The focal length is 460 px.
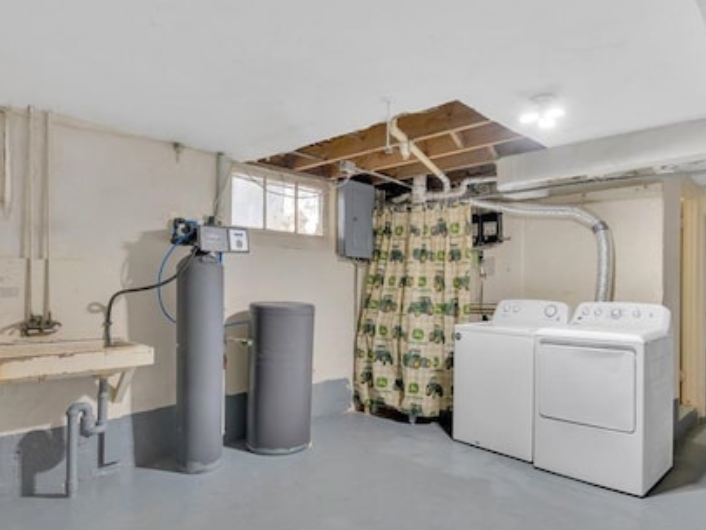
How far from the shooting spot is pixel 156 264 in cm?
331

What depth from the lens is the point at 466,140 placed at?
11.0 feet

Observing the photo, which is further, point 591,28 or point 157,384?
point 157,384

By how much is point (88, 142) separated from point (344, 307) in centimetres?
235

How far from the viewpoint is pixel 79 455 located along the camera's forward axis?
2887mm

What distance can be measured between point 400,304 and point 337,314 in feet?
2.01

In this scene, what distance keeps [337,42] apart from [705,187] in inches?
154

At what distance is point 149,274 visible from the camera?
3270 mm

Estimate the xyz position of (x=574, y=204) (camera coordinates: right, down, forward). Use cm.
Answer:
(186, -49, 367)

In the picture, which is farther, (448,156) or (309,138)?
(448,156)

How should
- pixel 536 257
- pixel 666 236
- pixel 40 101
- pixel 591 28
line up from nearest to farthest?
pixel 591 28
pixel 40 101
pixel 666 236
pixel 536 257

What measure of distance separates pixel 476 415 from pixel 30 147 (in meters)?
3.30

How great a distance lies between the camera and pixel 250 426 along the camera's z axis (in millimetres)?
3354

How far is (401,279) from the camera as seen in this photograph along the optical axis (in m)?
4.22

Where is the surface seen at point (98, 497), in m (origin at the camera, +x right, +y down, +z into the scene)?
(-1.41, 1.32, 2.66)

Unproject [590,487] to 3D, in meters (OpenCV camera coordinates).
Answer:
(1.44, 1.35, 2.55)

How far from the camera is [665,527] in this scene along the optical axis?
6.75 feet

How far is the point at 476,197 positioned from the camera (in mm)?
4042

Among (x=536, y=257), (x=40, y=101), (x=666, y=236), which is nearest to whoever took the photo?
(x=40, y=101)

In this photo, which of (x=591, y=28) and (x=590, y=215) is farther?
(x=590, y=215)

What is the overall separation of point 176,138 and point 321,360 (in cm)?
214

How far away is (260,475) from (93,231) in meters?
1.85

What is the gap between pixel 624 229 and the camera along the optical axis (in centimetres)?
342
